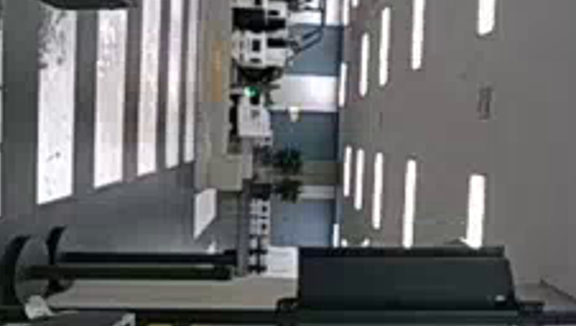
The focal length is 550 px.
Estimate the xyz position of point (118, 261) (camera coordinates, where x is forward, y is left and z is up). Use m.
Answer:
(2.716, 0.805, -0.471)

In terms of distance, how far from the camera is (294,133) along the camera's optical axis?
11488 millimetres

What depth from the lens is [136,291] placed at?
263.4 centimetres

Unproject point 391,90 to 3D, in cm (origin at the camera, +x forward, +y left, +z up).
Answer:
(777.6, -147.7, 103.7)

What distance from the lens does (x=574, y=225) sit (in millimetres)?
2786

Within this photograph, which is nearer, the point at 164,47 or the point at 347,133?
the point at 164,47

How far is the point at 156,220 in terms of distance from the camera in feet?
15.334

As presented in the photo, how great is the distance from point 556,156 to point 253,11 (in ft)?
21.831

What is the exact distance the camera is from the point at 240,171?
22.878 feet

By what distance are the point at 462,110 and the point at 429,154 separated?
3.502 feet

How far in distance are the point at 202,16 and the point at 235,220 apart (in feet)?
15.985

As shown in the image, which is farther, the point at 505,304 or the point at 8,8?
the point at 8,8

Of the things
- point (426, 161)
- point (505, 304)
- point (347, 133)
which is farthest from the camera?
point (347, 133)

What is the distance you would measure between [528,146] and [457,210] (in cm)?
145.1

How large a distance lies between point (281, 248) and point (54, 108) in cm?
945.7

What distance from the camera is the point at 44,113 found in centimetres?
255.3

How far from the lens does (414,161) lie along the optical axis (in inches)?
248.04

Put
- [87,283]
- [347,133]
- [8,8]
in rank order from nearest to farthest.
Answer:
[8,8] < [87,283] < [347,133]

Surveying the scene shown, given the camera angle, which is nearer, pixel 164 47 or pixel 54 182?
pixel 54 182

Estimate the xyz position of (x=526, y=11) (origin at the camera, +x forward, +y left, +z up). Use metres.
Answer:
(3.445, -1.545, 0.986)

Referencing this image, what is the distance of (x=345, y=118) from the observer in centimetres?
1115.2

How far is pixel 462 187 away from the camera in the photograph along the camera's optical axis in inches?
180.24

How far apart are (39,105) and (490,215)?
2.999m
